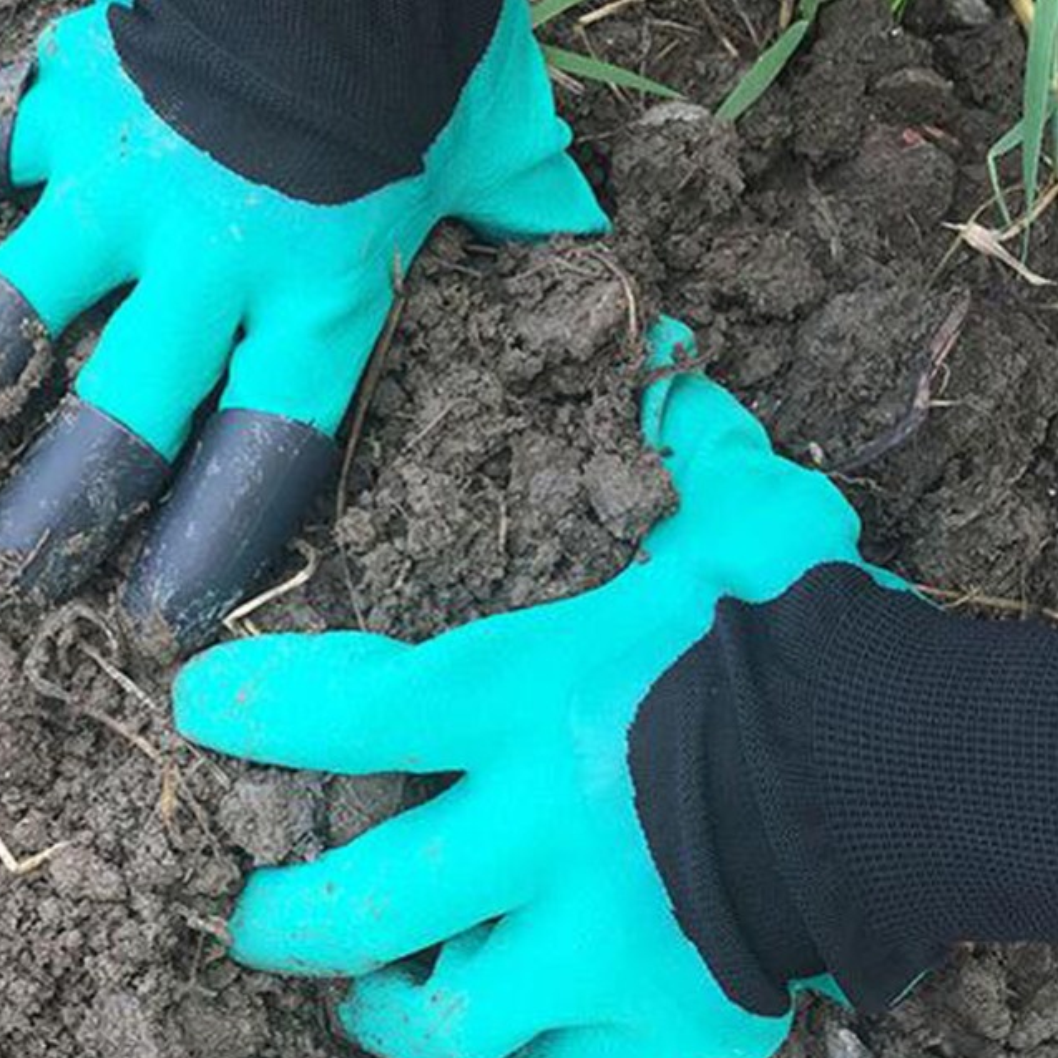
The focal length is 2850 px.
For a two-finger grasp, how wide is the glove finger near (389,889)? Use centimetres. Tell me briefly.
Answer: Side to side, the width of the glove finger near (389,889) is about 3.2 cm.
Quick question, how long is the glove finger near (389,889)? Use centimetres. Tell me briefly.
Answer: Physically, the glove finger near (389,889) is about 8.3 cm in length.
